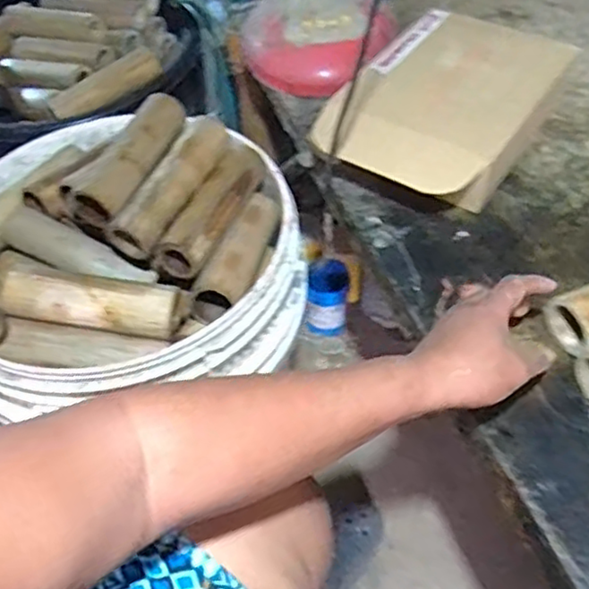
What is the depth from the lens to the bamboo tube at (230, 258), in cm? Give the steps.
Edge pixels: (277, 202), (198, 320)
Physical size parallel to the image plane ≈ 15.4 cm
Size in pixels = √((277 - 198)² + (320 - 202)²) = 142 px
Focal length ≈ 650 px
Distance from the camera = focal length · physical size / size in pixels = 650 · 15.4 / 142 = 70.5 cm
